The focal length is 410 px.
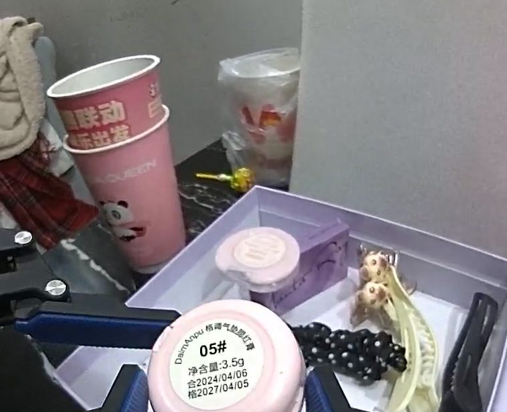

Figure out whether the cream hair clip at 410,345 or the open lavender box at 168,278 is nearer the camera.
cream hair clip

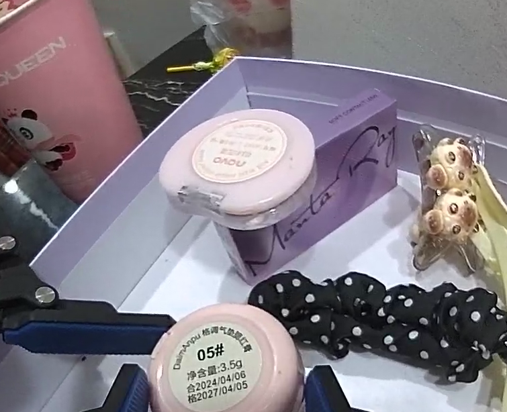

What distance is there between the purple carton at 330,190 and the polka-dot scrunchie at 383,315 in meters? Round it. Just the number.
0.06

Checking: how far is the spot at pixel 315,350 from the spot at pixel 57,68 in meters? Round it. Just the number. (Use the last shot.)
0.17

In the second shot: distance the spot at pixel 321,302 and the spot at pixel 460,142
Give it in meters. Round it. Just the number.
0.08

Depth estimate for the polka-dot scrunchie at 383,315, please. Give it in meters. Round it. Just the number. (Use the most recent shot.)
0.12

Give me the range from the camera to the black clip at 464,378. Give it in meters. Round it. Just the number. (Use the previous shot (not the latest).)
0.20

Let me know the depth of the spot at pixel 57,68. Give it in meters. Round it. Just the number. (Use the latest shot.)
0.17

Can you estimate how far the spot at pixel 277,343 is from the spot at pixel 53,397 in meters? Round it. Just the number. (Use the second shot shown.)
0.11

